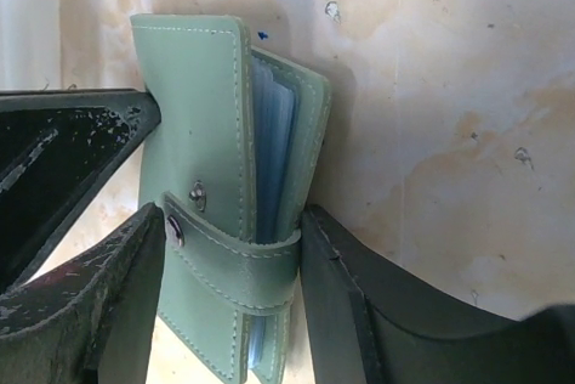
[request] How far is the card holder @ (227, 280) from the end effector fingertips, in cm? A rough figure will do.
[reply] 2 cm.
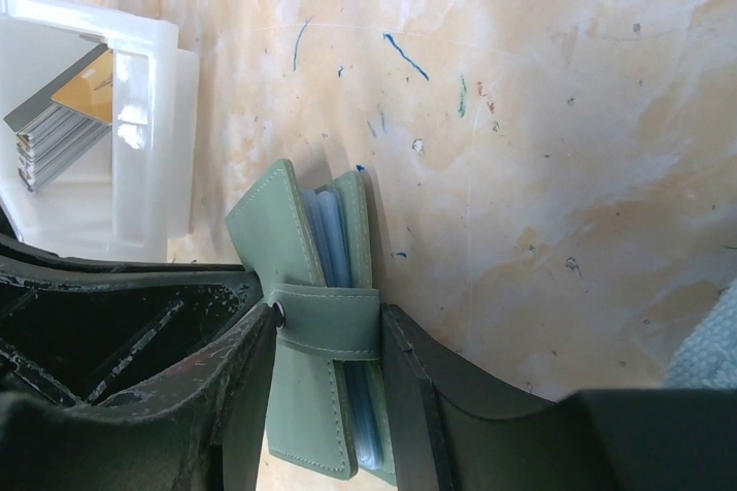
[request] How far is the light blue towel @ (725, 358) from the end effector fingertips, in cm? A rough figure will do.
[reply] 10 cm.
